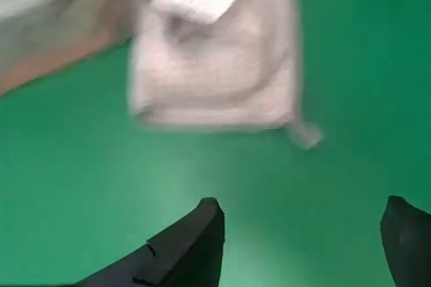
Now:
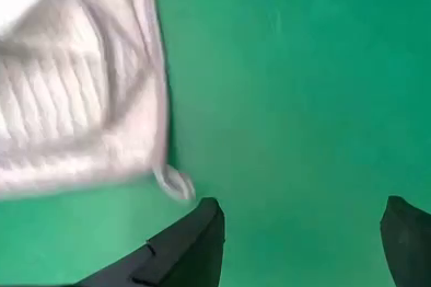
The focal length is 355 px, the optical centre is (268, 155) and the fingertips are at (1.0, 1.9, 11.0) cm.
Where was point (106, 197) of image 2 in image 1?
[253, 138]
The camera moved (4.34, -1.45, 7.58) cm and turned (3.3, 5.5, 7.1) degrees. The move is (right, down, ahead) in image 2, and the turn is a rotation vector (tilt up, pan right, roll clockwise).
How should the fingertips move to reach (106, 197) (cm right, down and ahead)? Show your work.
Match in image 1: (253, 138)
Lens distortion: small
With the camera's turn undone = (253, 138) rotated by (-3.3, -5.5, -7.1) degrees = (218, 162)
Disparity in x = 218 - 106 = 112 px
Pixels from centre = 218 - 268 = -50 px
Depth = (focal length × move right - pixels from centre × move ahead) / disparity = (355 × 4.34 - (-50) × 7.58) / 112 = (1540.7 - (-379)) / 112 = 1919.7 / 112 = 17.1 cm
Right of the camera = (x - centre x) × depth / focal length = (106 - 268) × 17.1 / 355 = -7.8 cm
Down from the camera = (y - centre y) × depth / focal length = (197 - 155) × 17.1 / 355 = 2.0 cm
Offset = (right, down, depth) - fingertips = (-7.8, 2.0, 17.1) - (1.0, 1.9, 11.0) = (-8.8, 0.1, 6.1) cm
Between the fingers? no
